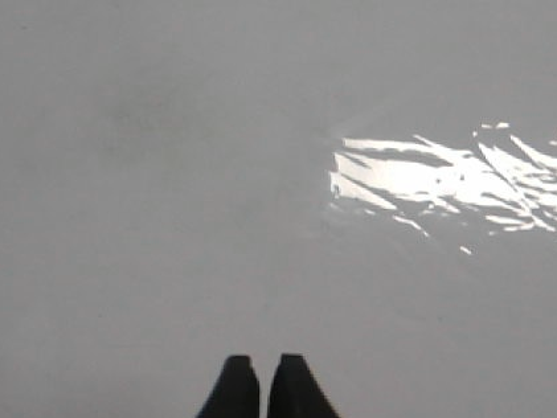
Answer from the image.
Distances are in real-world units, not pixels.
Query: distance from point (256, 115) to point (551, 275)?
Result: About 138 mm.
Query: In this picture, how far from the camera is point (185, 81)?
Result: About 288 mm.
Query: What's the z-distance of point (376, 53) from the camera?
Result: About 297 mm.
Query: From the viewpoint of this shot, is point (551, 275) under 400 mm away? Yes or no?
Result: Yes.
